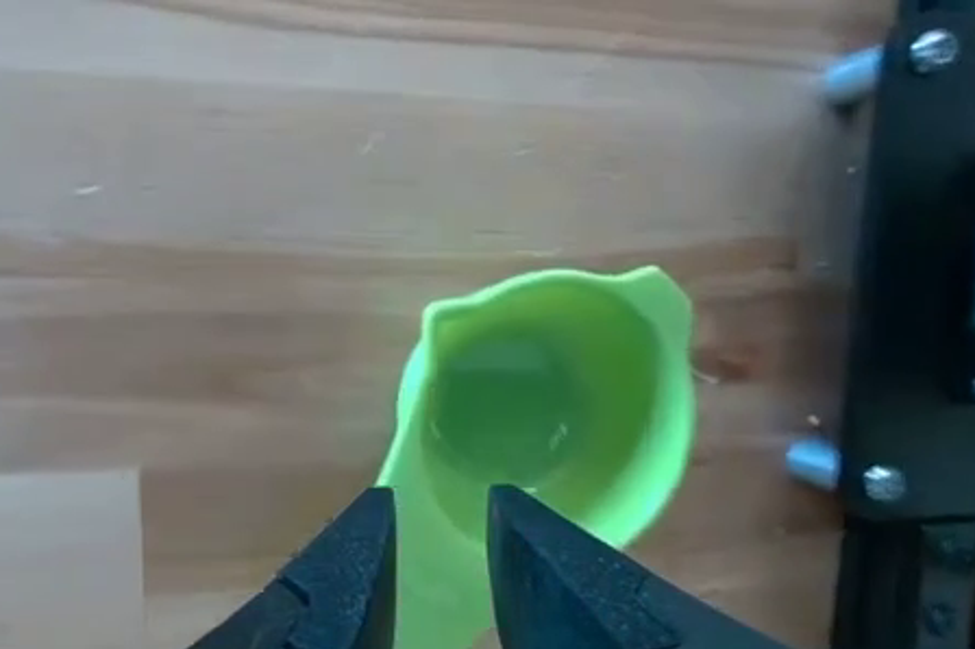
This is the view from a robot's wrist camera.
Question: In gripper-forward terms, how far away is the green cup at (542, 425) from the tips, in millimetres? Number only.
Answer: 76

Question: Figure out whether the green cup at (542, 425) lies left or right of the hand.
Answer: right

